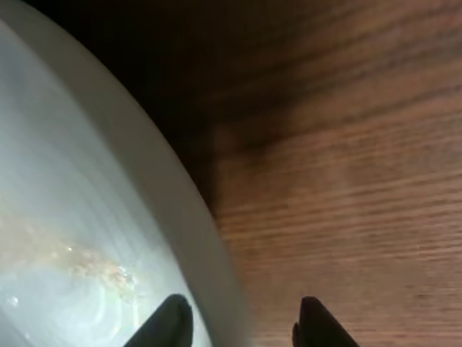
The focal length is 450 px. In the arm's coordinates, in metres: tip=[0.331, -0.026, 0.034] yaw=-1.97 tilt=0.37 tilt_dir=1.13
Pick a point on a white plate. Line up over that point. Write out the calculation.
White plate: at (29, 198)
Where the gripper would land: (248, 302)
Error right in the picture ≈ -0.082 m
Error up in the picture ≈ 0.000 m
Picture right, in the arm's axes = (cos(yaw), sin(yaw)) = (cos(-1.97), sin(-1.97)) = (-0.389, -0.921)
Picture up, in the arm's axes = (-sin(yaw), cos(yaw)) = (0.921, -0.389)
Move = error right × picture right + error up × picture up = -0.082 × (-0.389, -0.921) + 0.000 × (0.921, -0.389) = (0.032, 0.076) m
New position = tip + move = (0.331, -0.026) + (0.032, 0.076) = (0.363, 0.050) m
Distance to move = √(0.032² + 0.076²) = 0.082 m
Lined up already (within 0.02 m)? 0.082 ≥ 0.02, so no
